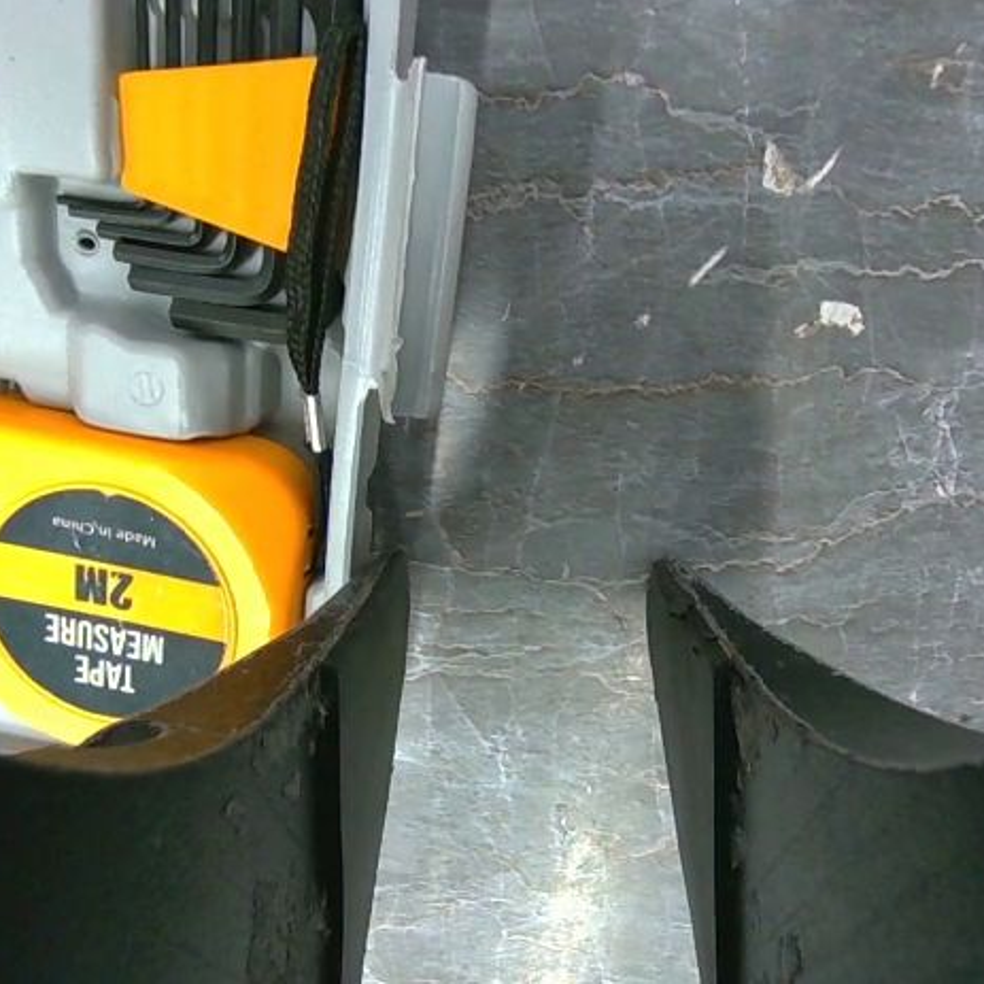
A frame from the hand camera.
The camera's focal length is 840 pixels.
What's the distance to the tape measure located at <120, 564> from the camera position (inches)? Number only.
5.1
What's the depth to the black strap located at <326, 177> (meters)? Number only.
0.111
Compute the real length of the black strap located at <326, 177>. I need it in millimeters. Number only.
49
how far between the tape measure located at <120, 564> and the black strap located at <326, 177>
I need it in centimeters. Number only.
6.8
